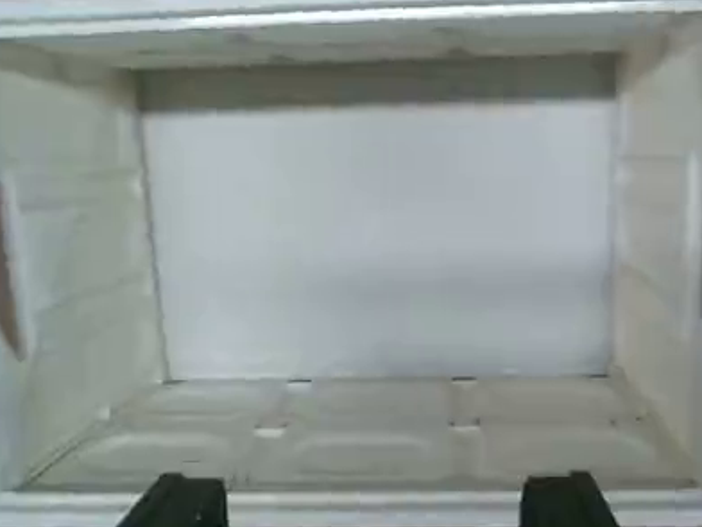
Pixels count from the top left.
Q: Report the depth value at the spot at (389, 348). (in mm)
A: Roughly 566mm.
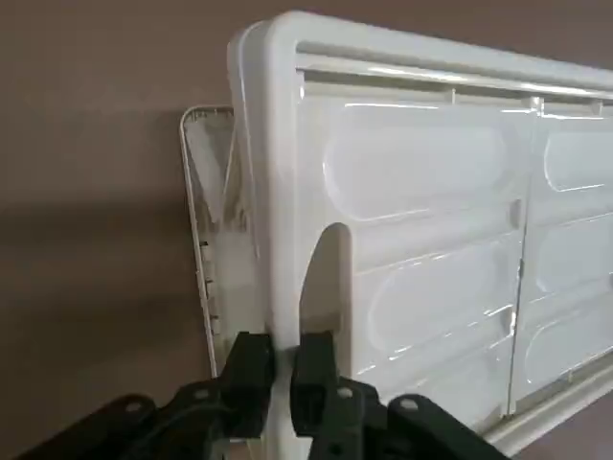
Q: Report the depth value at the spot at (31, 237). (in mm)
A: Roughly 251mm.
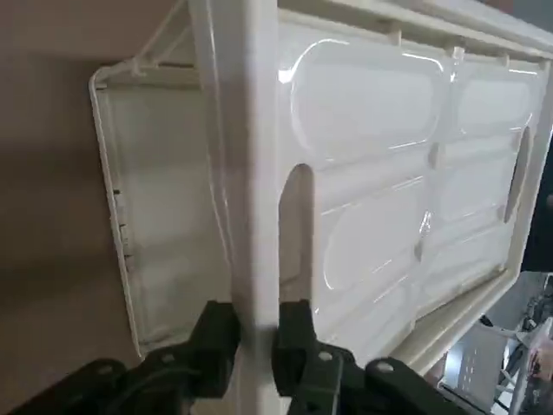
Q: Report the depth value at the spot at (27, 46). (in mm)
A: Roughly 250mm.
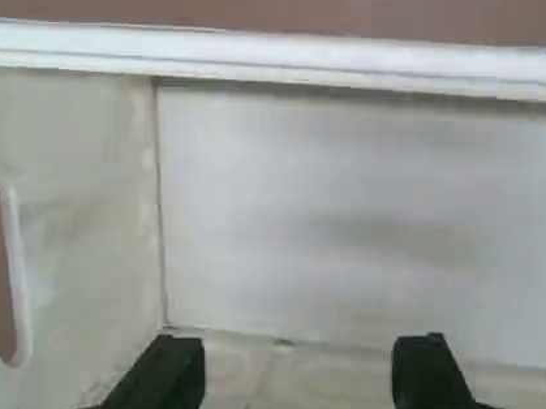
Q: Report the depth value at the spot at (25, 3). (in mm)
A: Roughly 453mm.
